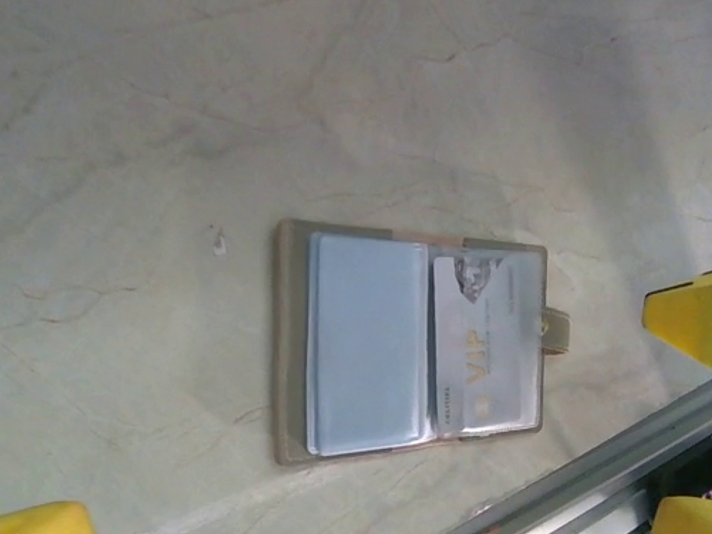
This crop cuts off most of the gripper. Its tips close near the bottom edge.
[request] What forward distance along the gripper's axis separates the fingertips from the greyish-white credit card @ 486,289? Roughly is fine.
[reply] 8 in.
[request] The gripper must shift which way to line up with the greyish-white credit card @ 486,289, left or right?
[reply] Right.
